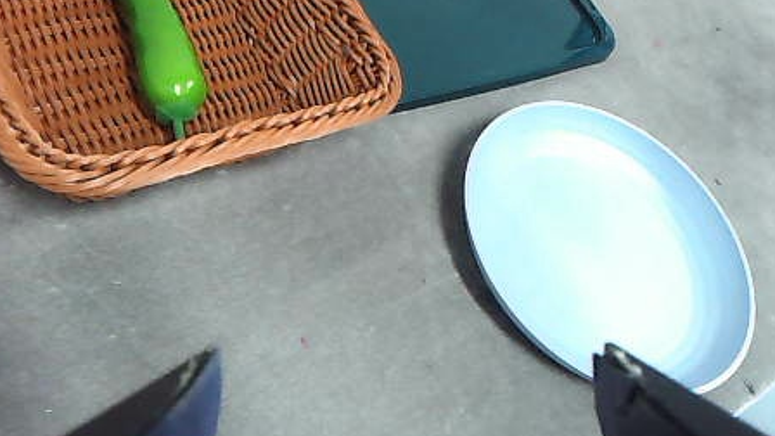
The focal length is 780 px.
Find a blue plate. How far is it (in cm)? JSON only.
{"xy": [602, 243], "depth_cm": 49.0}
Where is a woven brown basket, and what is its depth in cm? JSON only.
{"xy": [300, 66], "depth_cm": 43.3}
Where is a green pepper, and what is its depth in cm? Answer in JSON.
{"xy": [173, 83], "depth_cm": 37.0}
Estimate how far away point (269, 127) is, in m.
0.353
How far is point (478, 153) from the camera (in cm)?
47.2
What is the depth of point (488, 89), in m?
0.516
